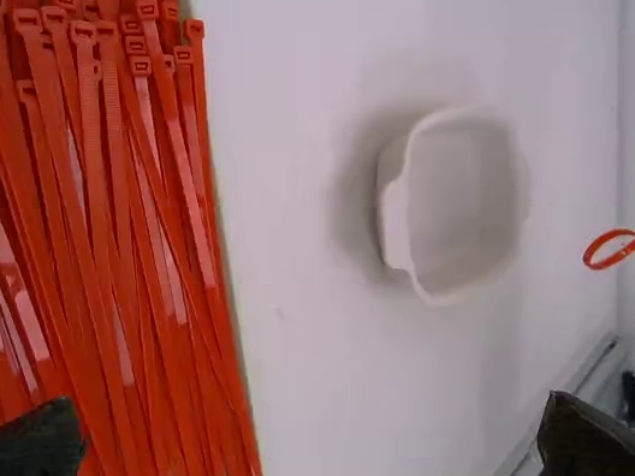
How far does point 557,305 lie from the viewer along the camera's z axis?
65.6 centimetres

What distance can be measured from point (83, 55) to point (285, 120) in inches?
4.95

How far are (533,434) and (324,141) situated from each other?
51.0cm

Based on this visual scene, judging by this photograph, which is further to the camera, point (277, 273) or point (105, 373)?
point (277, 273)

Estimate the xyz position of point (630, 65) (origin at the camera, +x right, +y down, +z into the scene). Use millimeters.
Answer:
(540, -297, 820)

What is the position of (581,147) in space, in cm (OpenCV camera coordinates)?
(39.0, -13.4, 70.0)

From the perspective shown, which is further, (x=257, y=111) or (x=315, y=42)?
(x=315, y=42)

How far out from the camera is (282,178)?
0.952 feet

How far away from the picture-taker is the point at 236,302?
269 millimetres

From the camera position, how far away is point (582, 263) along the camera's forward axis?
2.395 feet

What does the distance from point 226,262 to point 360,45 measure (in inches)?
7.38

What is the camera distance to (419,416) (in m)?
0.416

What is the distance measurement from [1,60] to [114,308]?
4.26 inches

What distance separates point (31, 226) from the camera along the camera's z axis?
0.182m

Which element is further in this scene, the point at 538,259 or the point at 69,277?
the point at 538,259

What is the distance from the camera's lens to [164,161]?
0.223m

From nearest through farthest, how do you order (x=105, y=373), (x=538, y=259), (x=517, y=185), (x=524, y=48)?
(x=105, y=373), (x=517, y=185), (x=524, y=48), (x=538, y=259)

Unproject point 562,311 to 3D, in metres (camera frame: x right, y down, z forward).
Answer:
(0.351, 0.107, 0.674)

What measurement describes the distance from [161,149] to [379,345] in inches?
9.06

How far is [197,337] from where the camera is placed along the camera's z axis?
0.242 metres

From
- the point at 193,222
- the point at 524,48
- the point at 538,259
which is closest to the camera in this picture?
the point at 193,222

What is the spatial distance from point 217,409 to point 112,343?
0.075m

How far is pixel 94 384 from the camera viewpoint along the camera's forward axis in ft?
0.670
